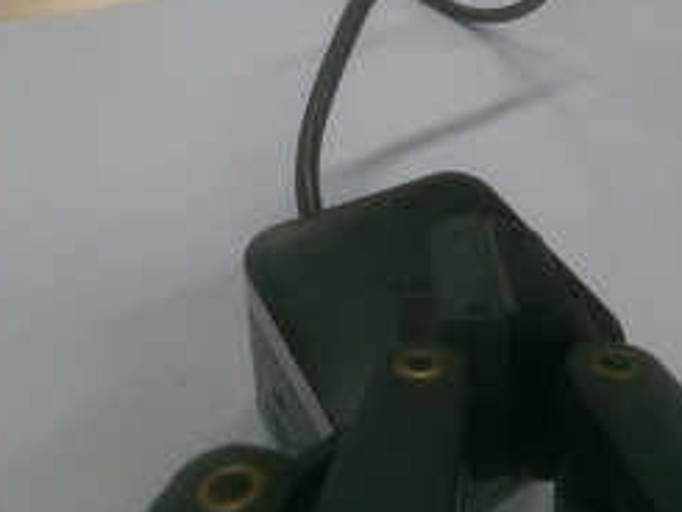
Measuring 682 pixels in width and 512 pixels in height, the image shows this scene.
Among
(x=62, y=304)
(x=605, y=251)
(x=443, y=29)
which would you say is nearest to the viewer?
(x=62, y=304)

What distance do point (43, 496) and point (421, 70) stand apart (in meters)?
0.211

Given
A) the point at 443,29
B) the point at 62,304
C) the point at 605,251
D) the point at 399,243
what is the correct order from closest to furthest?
the point at 399,243, the point at 62,304, the point at 605,251, the point at 443,29

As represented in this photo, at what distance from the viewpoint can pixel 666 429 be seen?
5.8 cm

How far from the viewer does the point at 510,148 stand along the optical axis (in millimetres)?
238

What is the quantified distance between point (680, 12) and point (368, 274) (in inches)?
12.87

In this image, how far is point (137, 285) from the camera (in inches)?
7.30

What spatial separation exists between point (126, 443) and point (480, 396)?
0.108m

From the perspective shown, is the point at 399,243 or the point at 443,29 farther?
the point at 443,29

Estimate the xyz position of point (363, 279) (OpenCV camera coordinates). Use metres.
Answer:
(0.005, 0.005, 0.118)

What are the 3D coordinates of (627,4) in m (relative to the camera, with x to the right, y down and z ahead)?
(0.170, -0.150, 0.333)

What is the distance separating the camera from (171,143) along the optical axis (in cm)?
22.6

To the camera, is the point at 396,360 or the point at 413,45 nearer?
the point at 396,360

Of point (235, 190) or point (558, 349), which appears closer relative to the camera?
point (558, 349)

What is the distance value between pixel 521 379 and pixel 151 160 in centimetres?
17.6

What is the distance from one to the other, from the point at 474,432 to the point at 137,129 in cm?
19.1

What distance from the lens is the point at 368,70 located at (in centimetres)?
26.5

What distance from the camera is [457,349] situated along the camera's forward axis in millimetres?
75

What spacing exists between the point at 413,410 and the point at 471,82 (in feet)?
0.751

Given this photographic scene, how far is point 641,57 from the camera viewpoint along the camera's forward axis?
0.964 ft

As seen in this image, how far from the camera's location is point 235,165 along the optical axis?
221mm

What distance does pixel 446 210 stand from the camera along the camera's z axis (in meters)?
0.129

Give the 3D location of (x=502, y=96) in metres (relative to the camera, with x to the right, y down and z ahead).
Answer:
(0.073, -0.072, 0.261)
